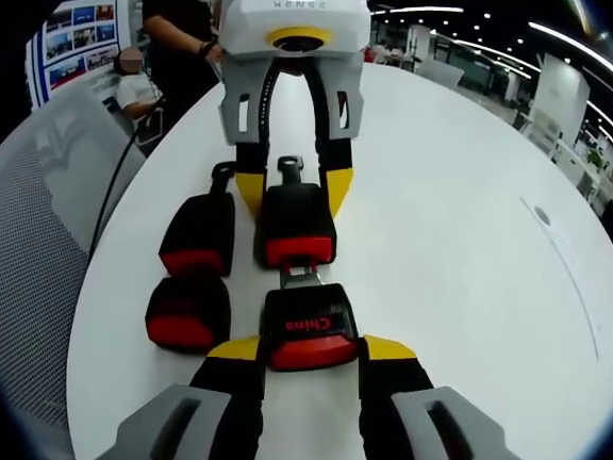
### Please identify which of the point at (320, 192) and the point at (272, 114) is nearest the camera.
Should be the point at (320, 192).

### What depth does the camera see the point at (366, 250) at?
I'd estimate 17.6 cm.

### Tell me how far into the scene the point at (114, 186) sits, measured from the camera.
23.3 cm.

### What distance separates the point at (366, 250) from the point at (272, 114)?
My estimate is 33.2 cm.

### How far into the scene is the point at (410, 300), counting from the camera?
About 14.5 cm from the camera.

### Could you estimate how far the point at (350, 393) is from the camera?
It's roughly 10.6 cm from the lens.

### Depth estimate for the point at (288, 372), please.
Somewhere near 11.5 cm.

